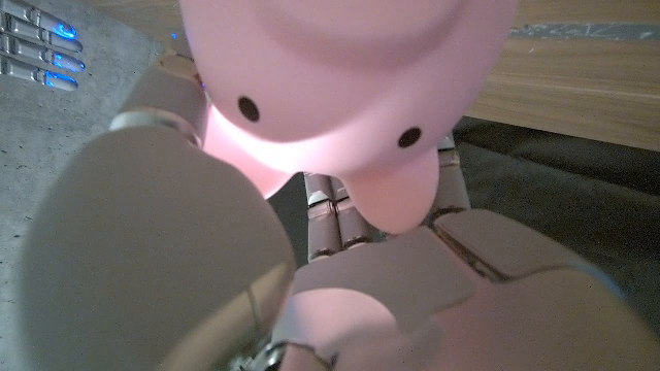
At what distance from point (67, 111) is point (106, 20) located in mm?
253

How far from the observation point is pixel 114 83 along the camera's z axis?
2.228ft

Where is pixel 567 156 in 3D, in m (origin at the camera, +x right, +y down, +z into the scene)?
(0.390, -0.052, 0.369)

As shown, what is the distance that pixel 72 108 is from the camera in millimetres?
627

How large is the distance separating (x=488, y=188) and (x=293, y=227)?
480 mm

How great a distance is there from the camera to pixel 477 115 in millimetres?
413

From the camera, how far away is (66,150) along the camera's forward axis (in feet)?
2.11

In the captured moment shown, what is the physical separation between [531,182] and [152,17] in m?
0.79

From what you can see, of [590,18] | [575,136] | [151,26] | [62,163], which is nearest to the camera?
[590,18]

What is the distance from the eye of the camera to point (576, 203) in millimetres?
361

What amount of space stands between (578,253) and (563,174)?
0.374 ft

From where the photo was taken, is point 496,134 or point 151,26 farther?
point 151,26

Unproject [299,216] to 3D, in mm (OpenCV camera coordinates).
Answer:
(-74, 68, 667)

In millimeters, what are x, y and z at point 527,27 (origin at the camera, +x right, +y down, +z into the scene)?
(163, -121, 184)

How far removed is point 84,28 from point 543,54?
957mm

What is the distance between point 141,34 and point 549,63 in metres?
0.95

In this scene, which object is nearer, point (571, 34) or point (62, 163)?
point (571, 34)

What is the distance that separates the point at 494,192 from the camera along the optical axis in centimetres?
41.8

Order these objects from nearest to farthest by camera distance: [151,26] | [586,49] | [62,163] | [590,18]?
1. [590,18]
2. [586,49]
3. [151,26]
4. [62,163]

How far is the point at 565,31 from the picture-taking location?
17.6 cm

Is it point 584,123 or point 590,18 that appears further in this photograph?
point 584,123

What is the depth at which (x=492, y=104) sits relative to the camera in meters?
0.35

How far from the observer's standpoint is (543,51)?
0.20 meters
